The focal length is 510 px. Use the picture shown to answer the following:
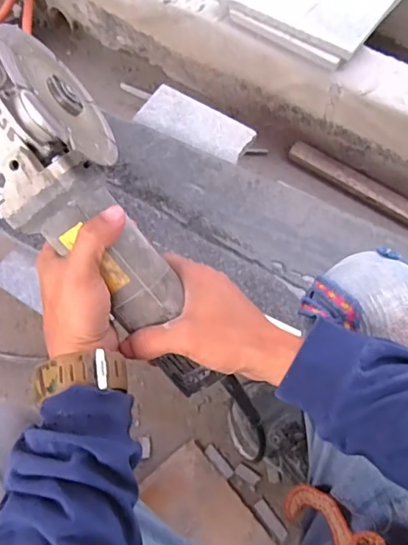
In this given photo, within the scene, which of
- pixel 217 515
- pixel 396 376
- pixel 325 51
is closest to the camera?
pixel 396 376

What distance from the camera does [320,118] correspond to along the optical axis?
101.4cm

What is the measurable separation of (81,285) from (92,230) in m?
0.038

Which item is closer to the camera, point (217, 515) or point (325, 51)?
point (217, 515)

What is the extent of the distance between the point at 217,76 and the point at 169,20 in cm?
14.7

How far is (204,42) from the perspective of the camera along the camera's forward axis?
102.9cm

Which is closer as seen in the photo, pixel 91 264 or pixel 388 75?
pixel 91 264

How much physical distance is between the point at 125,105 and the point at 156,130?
1.086ft

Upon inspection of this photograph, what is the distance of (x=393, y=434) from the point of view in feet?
1.108

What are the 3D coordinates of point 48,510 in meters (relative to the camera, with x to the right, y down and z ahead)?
(-0.092, 0.141, 0.306)

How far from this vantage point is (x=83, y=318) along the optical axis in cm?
35.4

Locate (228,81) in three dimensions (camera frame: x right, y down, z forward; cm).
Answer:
(5.3, -40.4, 108.2)

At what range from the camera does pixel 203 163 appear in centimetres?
81.9

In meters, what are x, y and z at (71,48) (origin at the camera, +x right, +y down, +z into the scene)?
(-0.320, -0.542, 1.241)

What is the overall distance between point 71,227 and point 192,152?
50.2 cm

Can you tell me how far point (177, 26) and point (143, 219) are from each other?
0.499 m

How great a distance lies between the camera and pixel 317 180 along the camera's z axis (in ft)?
3.471

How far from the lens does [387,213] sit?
1.019m

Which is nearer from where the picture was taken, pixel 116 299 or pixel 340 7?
pixel 116 299

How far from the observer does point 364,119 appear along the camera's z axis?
955 millimetres

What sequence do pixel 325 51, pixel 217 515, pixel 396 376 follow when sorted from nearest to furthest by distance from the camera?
1. pixel 396 376
2. pixel 217 515
3. pixel 325 51

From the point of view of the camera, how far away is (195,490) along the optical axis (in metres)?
0.816

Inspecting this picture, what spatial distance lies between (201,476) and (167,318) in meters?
0.529
